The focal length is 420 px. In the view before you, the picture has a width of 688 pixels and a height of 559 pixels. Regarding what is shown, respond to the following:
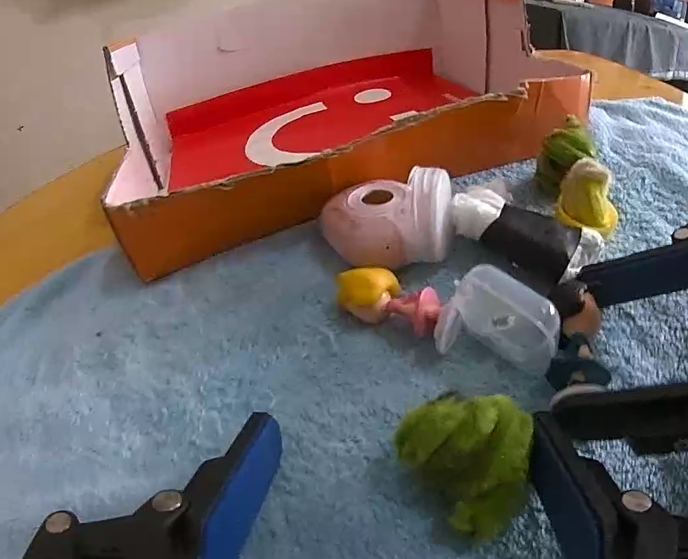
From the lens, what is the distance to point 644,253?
121mm

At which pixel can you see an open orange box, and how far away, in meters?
(291,180), 0.174 meters

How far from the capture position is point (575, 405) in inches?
3.75

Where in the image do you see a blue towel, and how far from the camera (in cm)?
[129, 355], 16.0 cm

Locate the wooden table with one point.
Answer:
(21, 227)

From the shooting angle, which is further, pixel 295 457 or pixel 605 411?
pixel 295 457

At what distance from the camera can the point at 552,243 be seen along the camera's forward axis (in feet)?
0.464

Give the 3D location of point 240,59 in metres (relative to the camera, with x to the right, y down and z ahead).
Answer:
(-0.095, -0.192, 0.320)

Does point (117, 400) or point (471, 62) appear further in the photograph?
point (471, 62)

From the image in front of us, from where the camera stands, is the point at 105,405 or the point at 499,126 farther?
the point at 499,126

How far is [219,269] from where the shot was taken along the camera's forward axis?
0.191 metres

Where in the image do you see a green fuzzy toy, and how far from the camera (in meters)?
(469,461), 0.089 meters

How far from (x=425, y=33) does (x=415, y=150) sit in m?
0.241

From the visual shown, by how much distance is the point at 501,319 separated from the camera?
12.1 centimetres

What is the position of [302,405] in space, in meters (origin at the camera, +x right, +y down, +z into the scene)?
(-0.014, 0.041, 0.130)

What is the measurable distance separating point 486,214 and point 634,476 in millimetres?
109

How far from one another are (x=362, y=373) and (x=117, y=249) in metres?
0.178

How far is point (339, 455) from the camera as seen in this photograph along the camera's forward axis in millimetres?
116

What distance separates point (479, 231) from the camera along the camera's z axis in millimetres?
155

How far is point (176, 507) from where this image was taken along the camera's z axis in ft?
0.231
